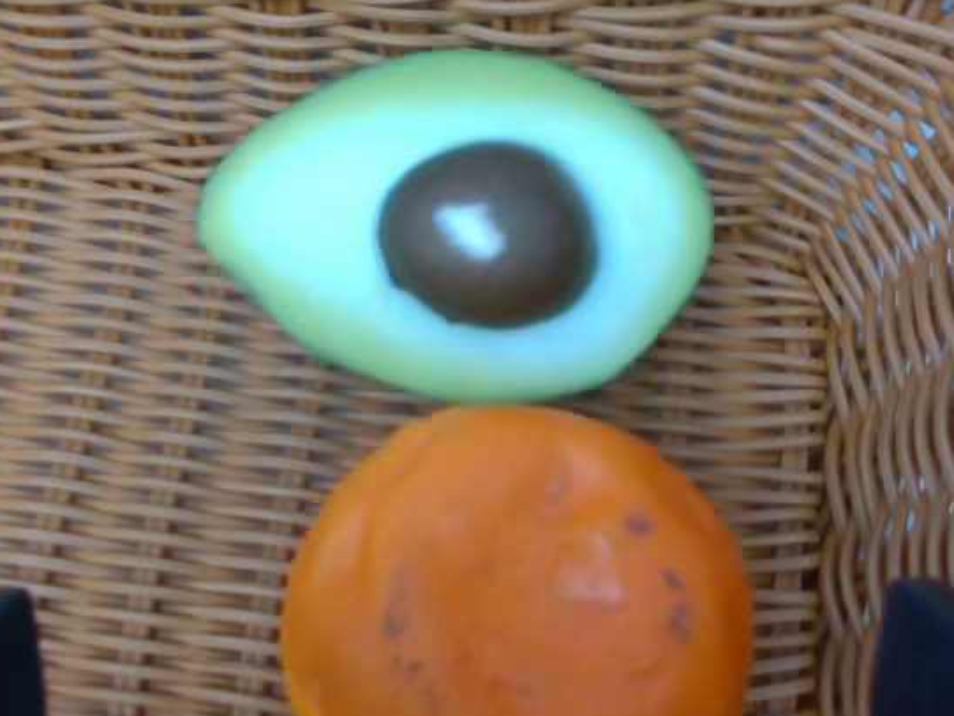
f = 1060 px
Teleop check — nudging the hand 0.04 m forward, would it still be short of the halved avocado at x=459, y=223? True or false?
True

how far left or right do the fingers have to go to be in line with the orange at x=521, y=600
I need it in metres. Digits only. Positive means left.
-0.008

Quick check: fingertips to the orange at x=521, y=600, along the approach axis, how far in metres? Digits only.
0.029

Using the camera on the wrist, should the hand be nudged up or down to point right at the halved avocado at x=459, y=223?
up

